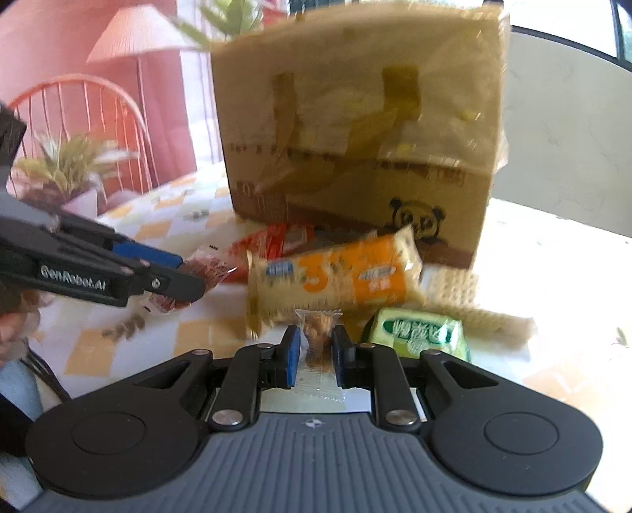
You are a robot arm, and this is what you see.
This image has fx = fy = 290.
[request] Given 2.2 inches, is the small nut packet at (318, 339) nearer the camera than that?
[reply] no
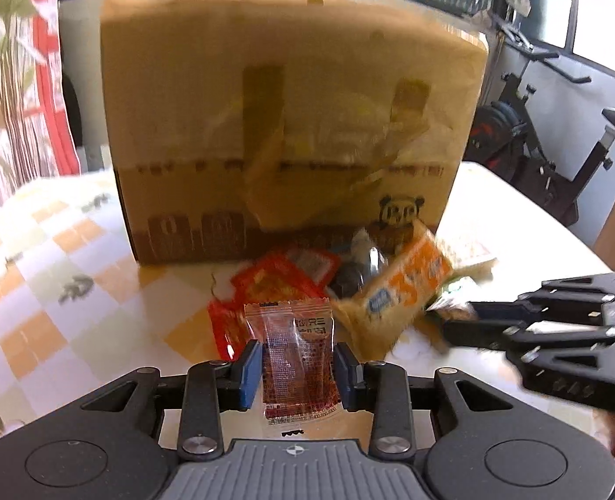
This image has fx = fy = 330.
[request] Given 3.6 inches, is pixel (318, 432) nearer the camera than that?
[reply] no
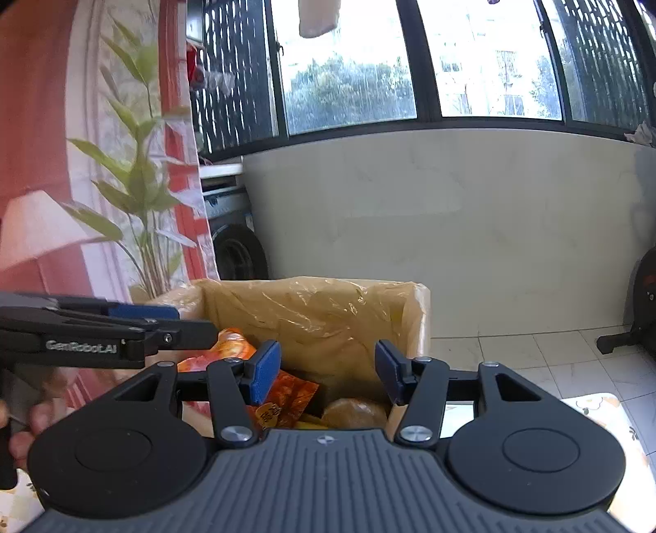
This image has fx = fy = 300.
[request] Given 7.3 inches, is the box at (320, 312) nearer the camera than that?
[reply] no
